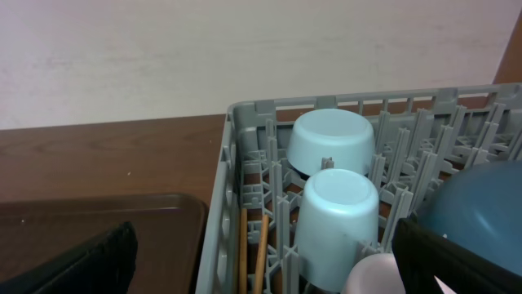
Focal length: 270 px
Input: how far forward must the claw go to be level with the dark brown serving tray at 46,227
Measure in meters. Use a full sentence.
Output: The fingertips would come level with the dark brown serving tray at 46,227 after a forward move of 0.186 metres.
Input: Does the end effector need a leftward or rightward shift to align with the dark brown serving tray at 46,227? Use a full sentence.
Output: With respect to the fingers, the dark brown serving tray at 46,227 is located on the left.
